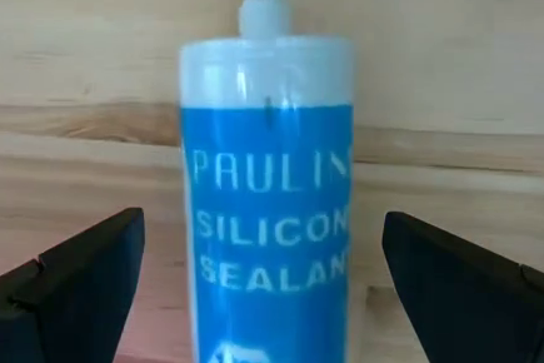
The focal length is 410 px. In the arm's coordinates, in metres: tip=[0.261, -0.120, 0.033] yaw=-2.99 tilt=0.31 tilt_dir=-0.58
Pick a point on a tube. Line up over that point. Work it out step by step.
Tube: at (269, 208)
Spot straight below the gripper: (274, 232)
Error right in the picture ≈ 0.000 m
Error up in the picture ≈ 0.010 m
Picture right, in the arm's axes = (cos(yaw), sin(yaw)) = (cos(-2.99), sin(-2.99)) = (-0.989, -0.151)
Picture up, in the arm's axes = (-sin(yaw), cos(yaw)) = (0.151, -0.989)
Move = error right × picture right + error up × picture up = 0.000 × (-0.989, -0.151) + 0.010 × (0.151, -0.989) = (0.002, -0.010) m
New position = tip + move = (0.261, -0.120) + (0.002, -0.010) = (0.263, -0.130) m
Distance to move = √(0.002² + (-0.010)²) = 0.010 m
Lined up to begin with (within 0.02 m)? 0.010 < 0.02, so yes
